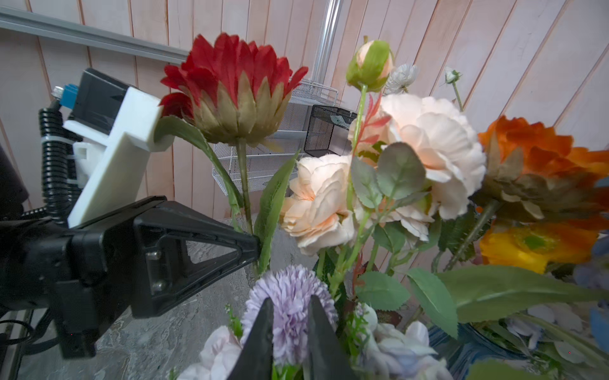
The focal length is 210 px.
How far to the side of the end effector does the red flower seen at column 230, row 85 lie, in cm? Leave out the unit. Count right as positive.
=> -4.2
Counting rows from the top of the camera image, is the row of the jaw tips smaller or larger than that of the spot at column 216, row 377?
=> smaller
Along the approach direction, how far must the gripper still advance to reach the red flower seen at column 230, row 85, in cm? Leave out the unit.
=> 7.5
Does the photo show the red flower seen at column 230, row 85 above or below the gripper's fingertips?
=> above
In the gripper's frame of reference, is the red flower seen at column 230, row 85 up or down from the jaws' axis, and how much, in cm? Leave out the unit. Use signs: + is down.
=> -8.2
